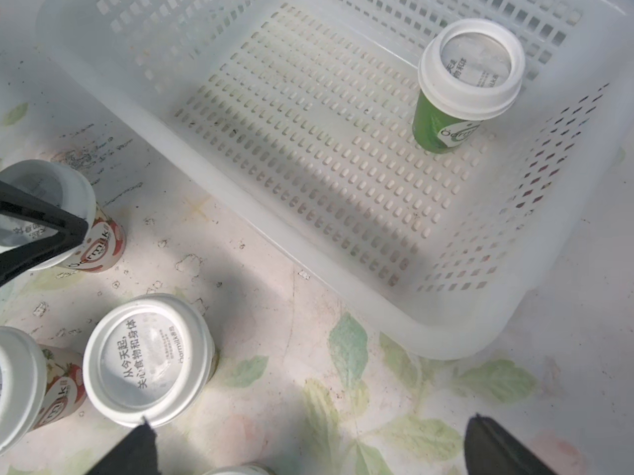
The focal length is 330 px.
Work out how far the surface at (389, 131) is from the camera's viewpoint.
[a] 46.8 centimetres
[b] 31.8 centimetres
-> b
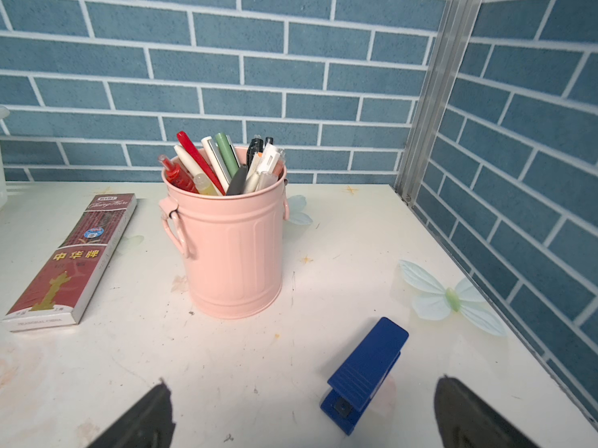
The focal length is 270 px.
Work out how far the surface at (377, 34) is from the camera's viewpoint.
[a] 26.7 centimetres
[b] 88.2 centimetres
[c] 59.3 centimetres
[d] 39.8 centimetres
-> d
